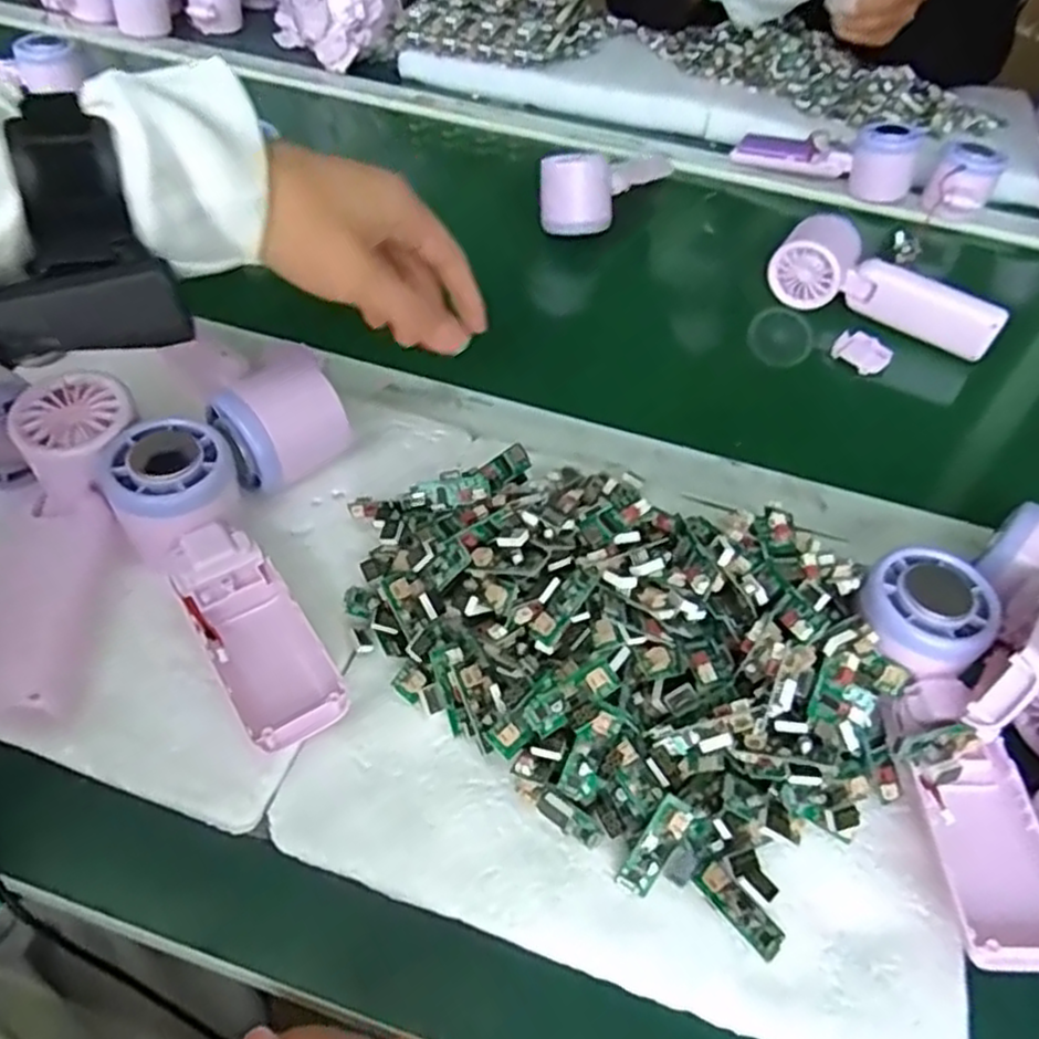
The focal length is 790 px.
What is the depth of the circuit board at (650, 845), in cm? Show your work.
Opposite edges: (683, 801), (629, 890)
Real size ≈ 4.0 cm
Size in pixels = √((683 − 629)² + (890 − 801)²) = 104 px
Distance = focal length × real size / size in pixels = 790 × 4.0 / 104 = 30.4 cm
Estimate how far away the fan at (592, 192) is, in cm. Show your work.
Opposite edges: (539, 172), (672, 172)
Real size ≈ 11.0 cm
Size in pixels = 672 − 539 = 133 px
Distance = focal length × real size / size in pixels = 790 × 11.0 / 133 = 65.3 cm
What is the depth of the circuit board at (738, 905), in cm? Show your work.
Opposite edges: (705, 868), (777, 952)
Real size ≈ 4.2 cm
Size in pixels = √((777 − 705)² + (952 − 868)²) = 111 px
Distance = focal length × real size / size in pixels = 790 × 4.2 / 111 = 29.9 cm
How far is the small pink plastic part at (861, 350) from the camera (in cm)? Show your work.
Opposite edges: (837, 337), (886, 367)
Real size ≈ 4.2 cm
Size in pixels = √((886 − 837)² + (367 − 337)²) = 57 px
Distance = focal length × real size / size in pixels = 790 × 4.2 / 57 = 58.2 cm
